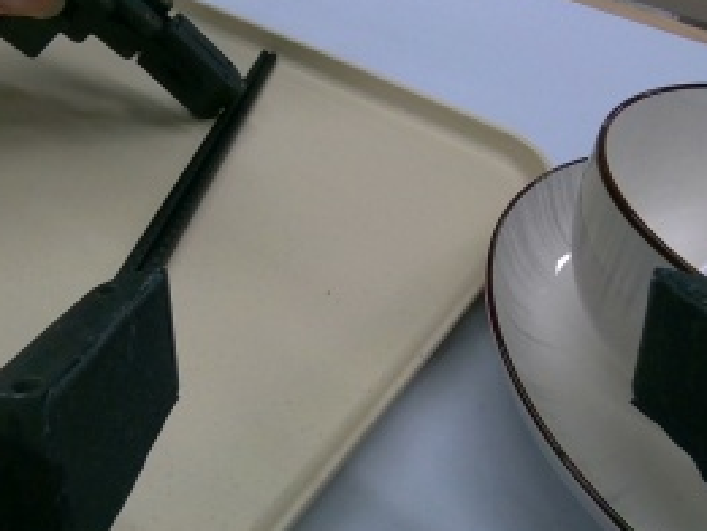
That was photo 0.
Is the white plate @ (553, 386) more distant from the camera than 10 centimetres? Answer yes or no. Yes.
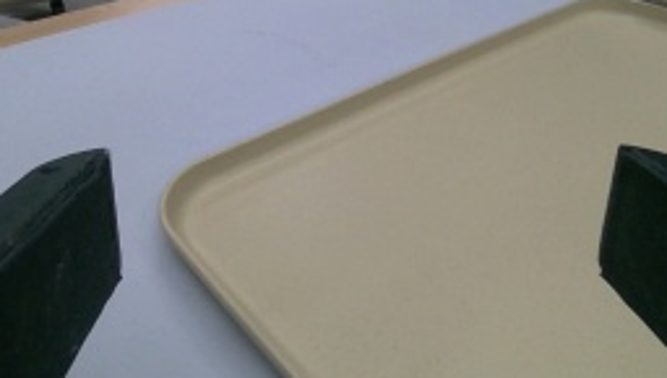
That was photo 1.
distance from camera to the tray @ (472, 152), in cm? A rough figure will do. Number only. 28
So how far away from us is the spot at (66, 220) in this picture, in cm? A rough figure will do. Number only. 8
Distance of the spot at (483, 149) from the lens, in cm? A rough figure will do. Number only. 28
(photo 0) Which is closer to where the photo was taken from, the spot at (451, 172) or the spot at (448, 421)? spot at (448, 421)
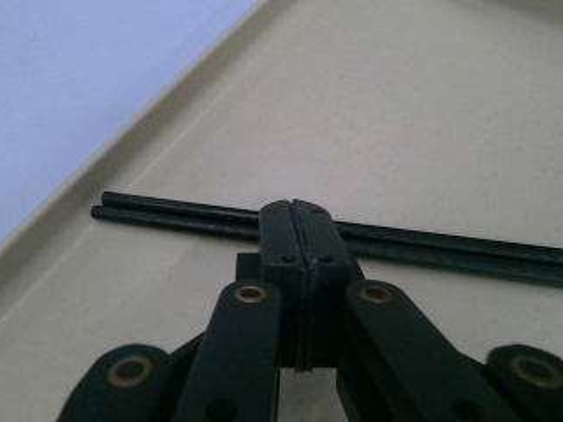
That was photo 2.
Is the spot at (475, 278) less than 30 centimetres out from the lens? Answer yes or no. Yes.
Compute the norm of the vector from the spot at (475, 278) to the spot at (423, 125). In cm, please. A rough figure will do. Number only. 5
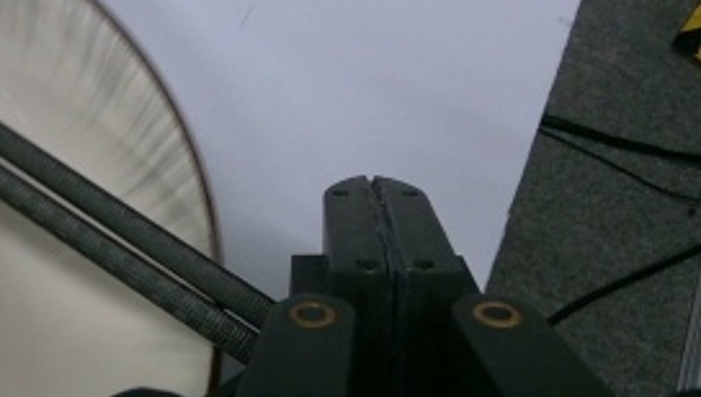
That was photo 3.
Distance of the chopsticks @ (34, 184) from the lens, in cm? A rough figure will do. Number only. 9
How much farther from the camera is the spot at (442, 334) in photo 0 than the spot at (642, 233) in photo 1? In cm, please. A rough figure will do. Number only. 8
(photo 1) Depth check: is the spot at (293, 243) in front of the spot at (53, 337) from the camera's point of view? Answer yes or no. No.
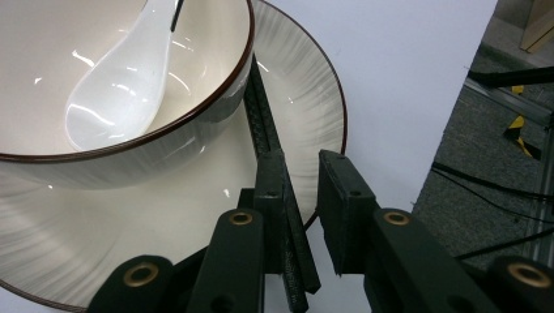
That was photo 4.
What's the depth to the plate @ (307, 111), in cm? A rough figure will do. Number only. 16
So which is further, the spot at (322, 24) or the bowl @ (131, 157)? spot at (322, 24)
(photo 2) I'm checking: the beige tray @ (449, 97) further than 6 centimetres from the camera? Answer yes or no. Yes.
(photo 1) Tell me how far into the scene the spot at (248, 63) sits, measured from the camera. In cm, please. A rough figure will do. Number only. 36
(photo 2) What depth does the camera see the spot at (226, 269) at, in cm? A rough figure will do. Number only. 11
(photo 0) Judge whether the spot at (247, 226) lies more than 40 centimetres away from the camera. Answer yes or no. No.
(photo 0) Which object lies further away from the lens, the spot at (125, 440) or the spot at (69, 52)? spot at (69, 52)
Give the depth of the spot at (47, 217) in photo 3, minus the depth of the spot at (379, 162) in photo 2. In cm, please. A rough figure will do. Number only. -4
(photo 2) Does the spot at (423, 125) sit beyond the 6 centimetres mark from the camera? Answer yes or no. Yes.
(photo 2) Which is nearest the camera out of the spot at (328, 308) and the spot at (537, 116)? spot at (328, 308)
